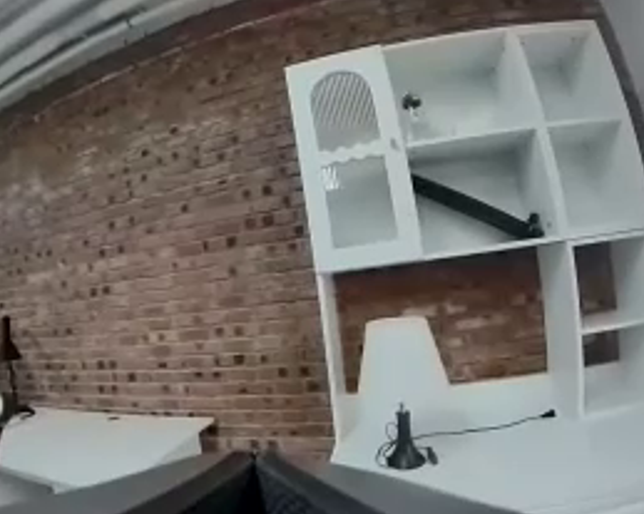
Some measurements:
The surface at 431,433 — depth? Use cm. 104.4 centimetres
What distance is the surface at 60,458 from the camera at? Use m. 0.990 metres
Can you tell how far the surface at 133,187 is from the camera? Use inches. 60.9 inches
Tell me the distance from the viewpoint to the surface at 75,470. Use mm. 912 millimetres
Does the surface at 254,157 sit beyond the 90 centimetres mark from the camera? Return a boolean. true
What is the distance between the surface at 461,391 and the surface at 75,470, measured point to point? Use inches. 50.6 inches
